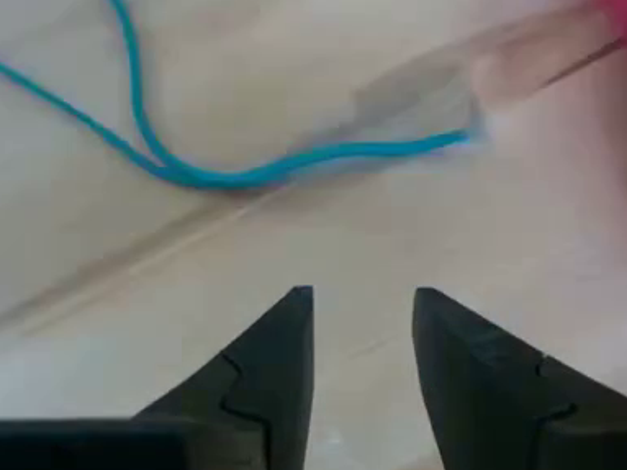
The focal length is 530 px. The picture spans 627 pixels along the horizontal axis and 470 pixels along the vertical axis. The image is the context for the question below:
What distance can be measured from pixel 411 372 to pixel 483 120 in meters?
0.077

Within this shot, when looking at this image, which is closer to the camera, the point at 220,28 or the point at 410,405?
the point at 220,28

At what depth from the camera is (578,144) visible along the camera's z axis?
153 mm

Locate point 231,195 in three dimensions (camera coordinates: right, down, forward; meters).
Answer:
(-0.022, -0.011, 0.143)

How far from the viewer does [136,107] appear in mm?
134

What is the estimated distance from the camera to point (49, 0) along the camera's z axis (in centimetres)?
12.6

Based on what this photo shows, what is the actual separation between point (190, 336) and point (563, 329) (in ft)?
0.374

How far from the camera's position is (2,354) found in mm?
144

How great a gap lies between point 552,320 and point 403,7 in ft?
0.340

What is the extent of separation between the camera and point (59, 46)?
0.423 feet

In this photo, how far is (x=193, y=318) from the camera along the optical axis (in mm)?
149

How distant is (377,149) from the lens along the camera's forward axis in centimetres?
14.5

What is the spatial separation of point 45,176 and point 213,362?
90mm

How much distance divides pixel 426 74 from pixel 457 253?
0.052 metres

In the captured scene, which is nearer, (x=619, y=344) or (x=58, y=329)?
(x=58, y=329)

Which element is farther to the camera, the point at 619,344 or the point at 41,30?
the point at 619,344

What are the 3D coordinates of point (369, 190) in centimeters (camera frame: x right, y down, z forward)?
(1.5, -1.2, 14.8)

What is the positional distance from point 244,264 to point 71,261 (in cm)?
4.6

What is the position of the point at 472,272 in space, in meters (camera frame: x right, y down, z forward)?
(0.047, 0.011, 0.157)

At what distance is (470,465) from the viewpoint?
77 mm

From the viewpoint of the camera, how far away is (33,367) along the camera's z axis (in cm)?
14.6
